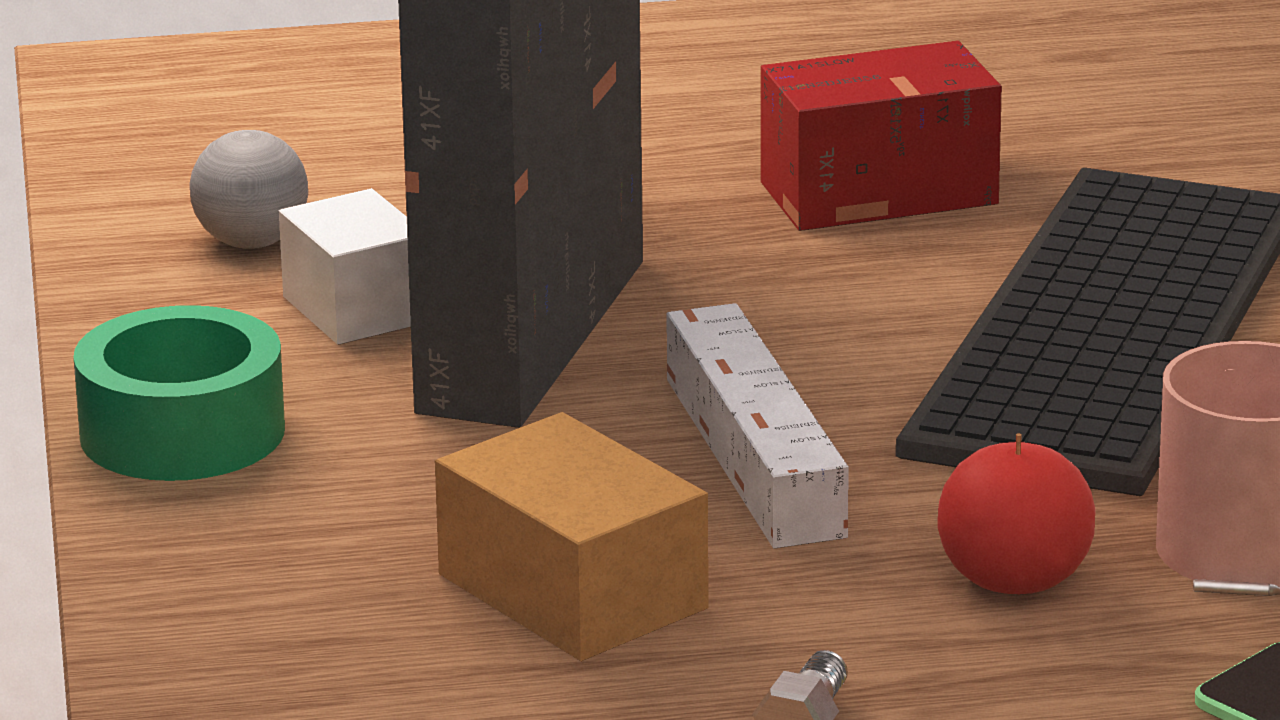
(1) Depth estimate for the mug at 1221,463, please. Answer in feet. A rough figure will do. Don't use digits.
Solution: Seven feet.
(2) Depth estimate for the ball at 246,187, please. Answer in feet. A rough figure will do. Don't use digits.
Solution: Eight feet.
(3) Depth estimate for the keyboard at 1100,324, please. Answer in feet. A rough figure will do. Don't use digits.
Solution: Eight feet.
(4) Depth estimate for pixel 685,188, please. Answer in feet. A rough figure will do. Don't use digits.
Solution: Nine feet.
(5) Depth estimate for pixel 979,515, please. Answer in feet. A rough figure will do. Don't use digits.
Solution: Seven feet.
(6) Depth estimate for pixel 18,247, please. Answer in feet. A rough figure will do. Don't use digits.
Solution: Fourteen feet.
